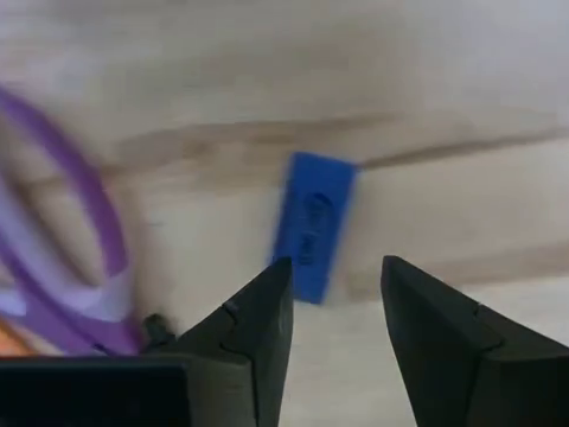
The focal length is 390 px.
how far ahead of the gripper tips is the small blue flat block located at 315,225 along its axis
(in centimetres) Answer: Still 1.9 cm.
